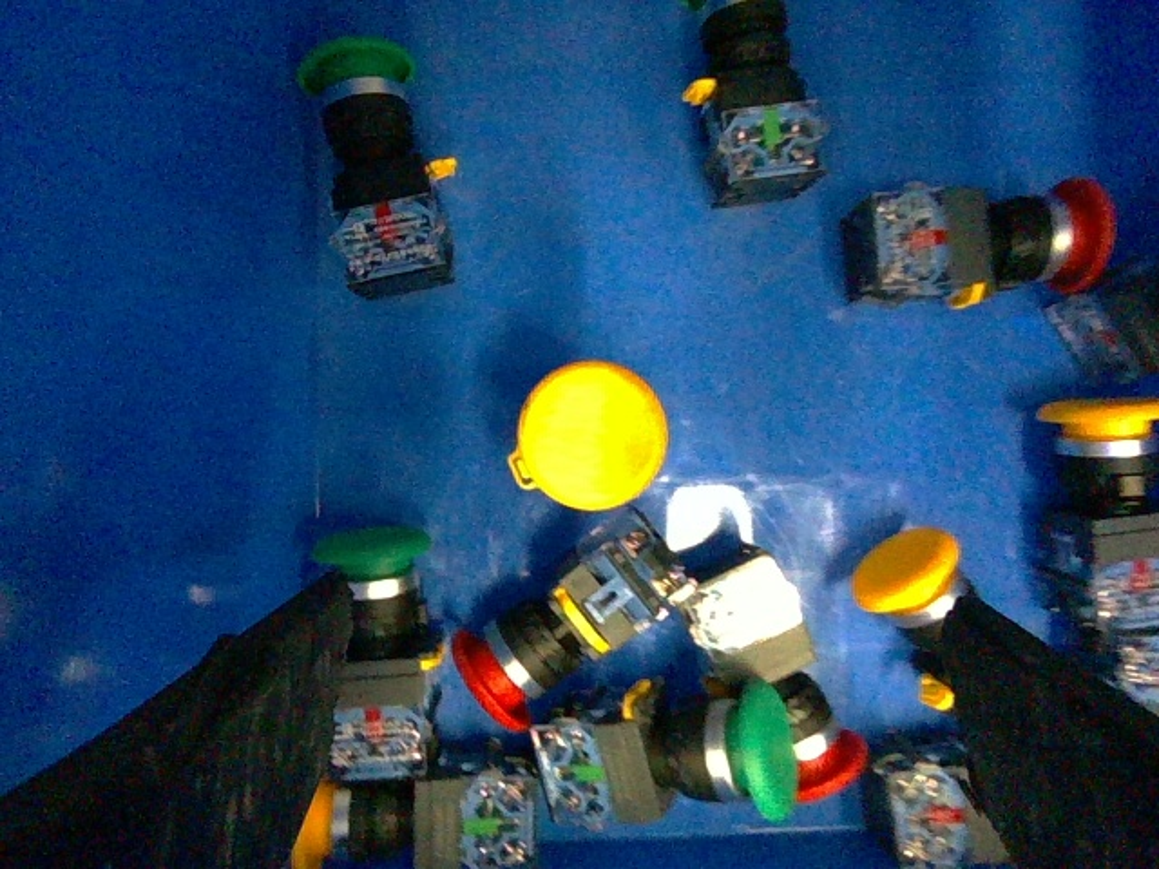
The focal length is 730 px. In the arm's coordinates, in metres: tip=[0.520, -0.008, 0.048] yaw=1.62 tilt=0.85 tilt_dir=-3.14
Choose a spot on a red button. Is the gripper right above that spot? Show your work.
Red button: pixel (544, 645)
Going straight down, the gripper lands at: (578, 645)
Offset right in the image ≈ -0.009 m
Offset up in the image ≈ 0.000 m
Image right, in the arm's axes = (cos(yaw), sin(yaw)) = (cos(1.62), sin(1.62)) = (-0.049, 0.999)
Image up, in the arm's axes = (-sin(yaw), cos(yaw)) = (-0.999, -0.049)
Move = offset right × image right + offset up × image up = -0.009 × (-0.049, 0.999) + 0.000 × (-0.999, -0.049) = (0.000, -0.009) m
New position = tip + move = (0.520, -0.008) + (0.000, -0.009) = (0.520, -0.017) m
Distance to move = √(0.000² + (-0.009)²) = 0.009 m
Lined up (within 0.02 m)? 0.009 < 0.02, so yes
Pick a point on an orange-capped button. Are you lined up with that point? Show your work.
Orange-capped button: pixel (906, 572)
Going straight down, the gripper lands at: (578, 645)
Offset right in the image ≈ 0.104 m
Offset up in the image ≈ 0.024 m
Image right, in the arm's axes = (cos(yaw), sin(yaw)) = (cos(1.62), sin(1.62)) = (-0.049, 0.999)
Image up, in the arm's axes = (-sin(yaw), cos(yaw)) = (-0.999, -0.049)
Move = offset right × image right + offset up × image up = 0.104 × (-0.049, 0.999) + 0.024 × (-0.999, -0.049) = (-0.029, 0.103) m
New position = tip + move = (0.520, -0.008) + (-0.029, 0.103) = (0.491, 0.095) m
Distance to move = √((-0.029)² + 0.103²) = 0.107 m
Lined up (within 0.02 m)? 0.107 ≥ 0.02, so no
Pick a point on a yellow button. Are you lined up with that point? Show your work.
Yellow button: pixel (593, 437)
Going straight down, the gripper lands at: (578, 645)
Offset right in the image ≈ -0.001 m
Offset up in the image ≈ 0.047 m
Image right, in the arm's axes = (cos(yaw), sin(yaw)) = (cos(1.62), sin(1.62)) = (-0.049, 0.999)
Image up, in the arm's axes = (-sin(yaw), cos(yaw)) = (-0.999, -0.049)
Move = offset right × image right + offset up × image up = -0.001 × (-0.049, 0.999) + 0.047 × (-0.999, -0.049) = (-0.047, -0.003) m
New position = tip + move = (0.520, -0.008) + (-0.047, -0.003) = (0.473, -0.011) m
Distance to move = √((-0.047)² + (-0.003)²) = 0.047 m
Lined up (within 0.02 m)? 0.047 ≥ 0.02, so no
